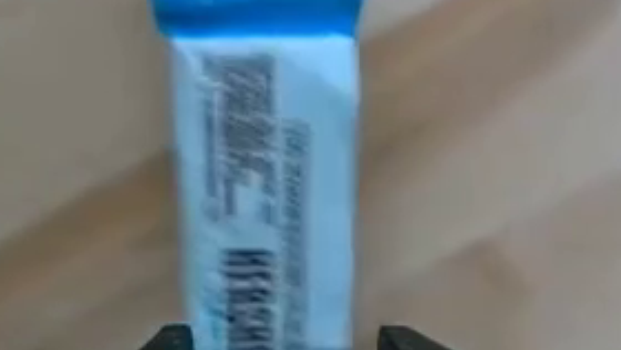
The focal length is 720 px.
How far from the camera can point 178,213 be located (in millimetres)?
130

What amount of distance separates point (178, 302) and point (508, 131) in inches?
2.75

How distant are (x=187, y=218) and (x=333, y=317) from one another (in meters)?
0.033

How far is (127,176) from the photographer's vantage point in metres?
0.126

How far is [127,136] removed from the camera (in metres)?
0.124

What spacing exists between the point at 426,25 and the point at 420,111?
1.5cm

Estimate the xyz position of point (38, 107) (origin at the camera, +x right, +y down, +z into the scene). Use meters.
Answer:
(-0.046, -0.012, 0.119)

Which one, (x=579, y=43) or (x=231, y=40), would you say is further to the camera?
(x=579, y=43)

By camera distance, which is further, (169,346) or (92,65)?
(92,65)

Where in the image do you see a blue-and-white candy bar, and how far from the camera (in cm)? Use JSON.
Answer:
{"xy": [262, 158], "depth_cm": 12.0}

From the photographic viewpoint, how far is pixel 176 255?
13.2 cm

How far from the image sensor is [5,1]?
11.3cm

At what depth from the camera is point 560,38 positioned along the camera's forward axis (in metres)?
0.137

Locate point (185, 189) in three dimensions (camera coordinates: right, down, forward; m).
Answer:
(-0.021, 0.002, 0.119)

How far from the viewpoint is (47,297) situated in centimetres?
12.9

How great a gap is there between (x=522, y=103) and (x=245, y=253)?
0.059 m

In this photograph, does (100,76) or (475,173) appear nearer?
(100,76)

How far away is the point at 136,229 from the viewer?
129 mm
